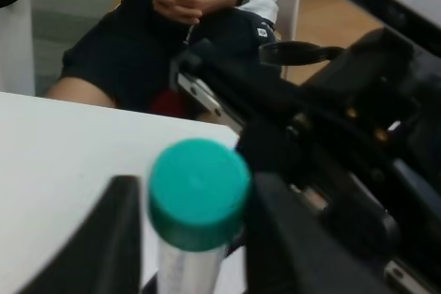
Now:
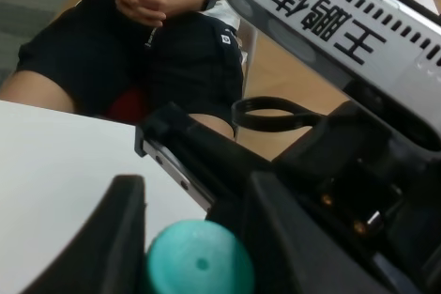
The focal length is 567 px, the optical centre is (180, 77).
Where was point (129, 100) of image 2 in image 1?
[171, 97]
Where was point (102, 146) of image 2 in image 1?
[141, 137]
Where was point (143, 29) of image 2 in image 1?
[180, 27]
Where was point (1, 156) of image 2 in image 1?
[47, 150]
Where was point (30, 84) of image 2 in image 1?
[74, 88]
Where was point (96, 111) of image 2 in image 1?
[138, 109]
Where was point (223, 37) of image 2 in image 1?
[260, 30]
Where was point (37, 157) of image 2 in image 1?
[80, 149]
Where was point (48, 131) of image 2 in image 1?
[90, 126]
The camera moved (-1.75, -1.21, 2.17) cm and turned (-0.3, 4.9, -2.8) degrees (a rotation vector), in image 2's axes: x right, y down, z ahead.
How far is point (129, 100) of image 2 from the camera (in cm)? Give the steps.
Match in image 1: (171, 97)
Lens distortion: small
Without the rotation = (171, 97) rotated by (0.3, -4.9, 2.8) degrees = (121, 92)
Parallax in x = 121 - 129 = -8 px, too small to triangulate
Depth ≈ 104.7 cm
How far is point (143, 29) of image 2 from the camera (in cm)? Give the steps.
Match in image 1: (180, 27)
Lens distortion: small
Without the rotation = (180, 27) rotated by (0.3, -4.9, 2.8) degrees = (134, 23)
Parallax in x = 134 - 143 = -9 px, too small to triangulate
Depth ≈ 106.8 cm
